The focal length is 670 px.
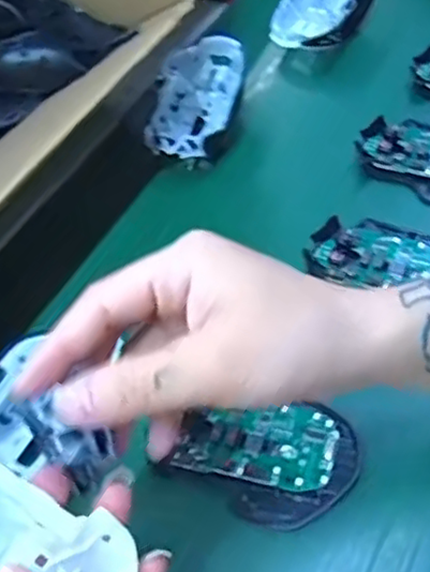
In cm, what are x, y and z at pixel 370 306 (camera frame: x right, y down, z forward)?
(6.2, 0.8, 26.2)

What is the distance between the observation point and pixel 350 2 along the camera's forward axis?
545 mm

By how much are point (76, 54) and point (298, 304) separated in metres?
0.330

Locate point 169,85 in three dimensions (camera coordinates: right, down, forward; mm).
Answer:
(-35, -165, 541)

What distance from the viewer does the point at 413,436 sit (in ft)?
1.220

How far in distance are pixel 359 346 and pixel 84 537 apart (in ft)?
0.388

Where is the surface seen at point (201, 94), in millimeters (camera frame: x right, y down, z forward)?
(-11, -160, 549)

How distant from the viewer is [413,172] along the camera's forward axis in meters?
0.469

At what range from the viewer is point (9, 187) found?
51.6 cm

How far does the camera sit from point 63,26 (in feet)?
1.646

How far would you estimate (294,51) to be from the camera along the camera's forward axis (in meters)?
0.583

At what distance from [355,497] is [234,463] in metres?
0.068

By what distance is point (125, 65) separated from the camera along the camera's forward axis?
47.9 cm

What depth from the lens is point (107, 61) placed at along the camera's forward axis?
0.490 m

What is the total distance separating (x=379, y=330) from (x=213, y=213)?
0.334 metres

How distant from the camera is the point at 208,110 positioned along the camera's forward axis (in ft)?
1.794
